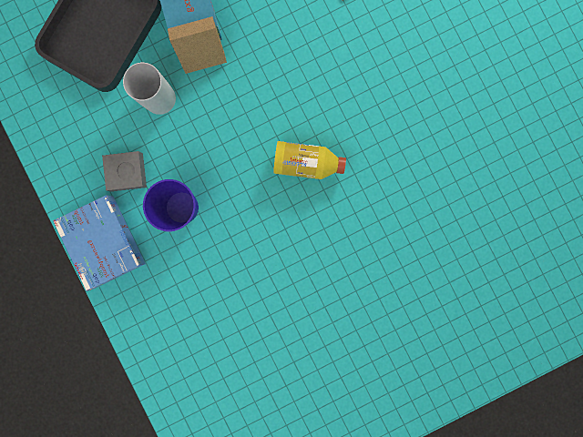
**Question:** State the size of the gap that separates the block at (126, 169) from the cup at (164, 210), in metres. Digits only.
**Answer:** 0.04

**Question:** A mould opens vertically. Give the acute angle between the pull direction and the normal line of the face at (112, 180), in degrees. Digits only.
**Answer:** 0

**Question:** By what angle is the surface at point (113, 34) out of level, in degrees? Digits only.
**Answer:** 0

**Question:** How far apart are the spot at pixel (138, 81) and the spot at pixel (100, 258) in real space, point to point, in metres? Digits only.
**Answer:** 0.32

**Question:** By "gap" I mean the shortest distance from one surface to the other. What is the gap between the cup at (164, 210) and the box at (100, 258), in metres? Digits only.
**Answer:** 0.07

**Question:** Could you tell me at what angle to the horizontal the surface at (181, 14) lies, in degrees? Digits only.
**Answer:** 0

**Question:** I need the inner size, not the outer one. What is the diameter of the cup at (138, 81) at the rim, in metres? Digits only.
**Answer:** 0.06

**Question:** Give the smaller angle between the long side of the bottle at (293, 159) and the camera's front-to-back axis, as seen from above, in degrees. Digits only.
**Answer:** 81

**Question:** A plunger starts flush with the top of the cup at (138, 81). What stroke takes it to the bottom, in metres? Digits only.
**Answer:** 0.10

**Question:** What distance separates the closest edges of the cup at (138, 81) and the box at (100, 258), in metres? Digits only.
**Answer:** 0.17

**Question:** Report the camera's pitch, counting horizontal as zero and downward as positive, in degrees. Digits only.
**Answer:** 89

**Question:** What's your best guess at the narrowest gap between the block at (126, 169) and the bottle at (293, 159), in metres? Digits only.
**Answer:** 0.24

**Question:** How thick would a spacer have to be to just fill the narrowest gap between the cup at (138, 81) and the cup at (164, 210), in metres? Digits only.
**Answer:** 0.13

